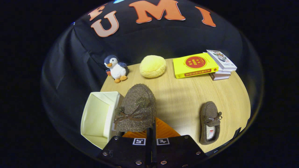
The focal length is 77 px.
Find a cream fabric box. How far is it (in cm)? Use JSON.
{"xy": [99, 116], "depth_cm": 32.1}
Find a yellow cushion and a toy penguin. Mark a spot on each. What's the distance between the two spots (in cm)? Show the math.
Yellow cushion: at (152, 66), depth: about 40.9 cm
Toy penguin: at (116, 68), depth: about 48.3 cm
Gap in the image plane: about 25.6 cm
Depth gap = 48.3 - 40.9 = 7.4 cm
Straight-line distance = sqrt(gap in the image plane^2 + depth gap^2) = sqrt(25.6^2 + 7.4^2) = 26.6 cm
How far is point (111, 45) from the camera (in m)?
0.58
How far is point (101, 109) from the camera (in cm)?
34.4
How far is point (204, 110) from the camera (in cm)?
24.1
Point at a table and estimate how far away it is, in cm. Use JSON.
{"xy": [182, 98], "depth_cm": 36.2}
